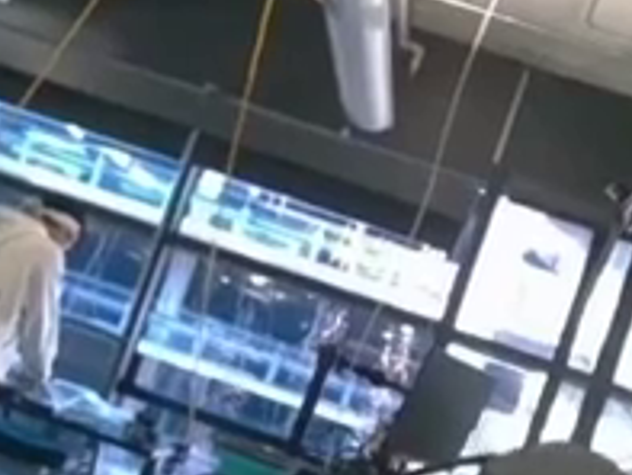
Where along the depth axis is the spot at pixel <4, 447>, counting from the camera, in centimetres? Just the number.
419.3
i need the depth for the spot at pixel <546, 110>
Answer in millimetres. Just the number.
4547
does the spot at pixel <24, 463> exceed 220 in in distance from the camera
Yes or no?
No
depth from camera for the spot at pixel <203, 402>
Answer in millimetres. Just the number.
4461
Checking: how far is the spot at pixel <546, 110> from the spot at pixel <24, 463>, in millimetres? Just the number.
2646
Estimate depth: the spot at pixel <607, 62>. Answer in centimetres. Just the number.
439.7
